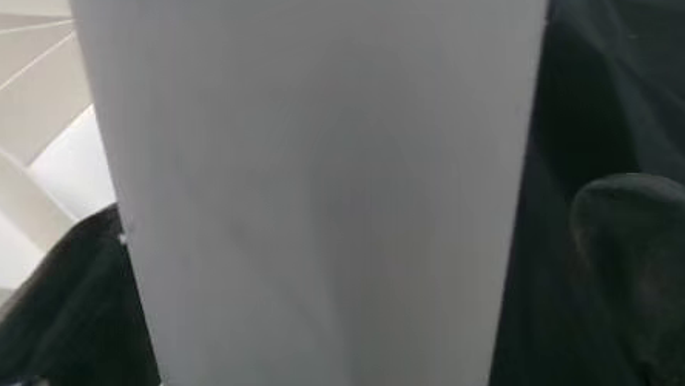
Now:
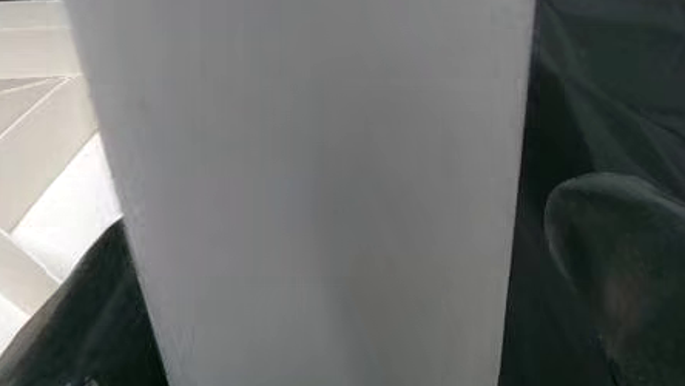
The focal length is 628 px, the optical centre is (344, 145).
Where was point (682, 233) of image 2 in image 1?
on the gripper
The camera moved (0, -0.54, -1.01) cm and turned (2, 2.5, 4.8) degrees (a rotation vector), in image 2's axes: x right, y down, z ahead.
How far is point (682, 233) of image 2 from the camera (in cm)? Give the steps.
Match in image 1: it moves with the camera, so can't triangulate
Depth by eye: about 7.3 cm
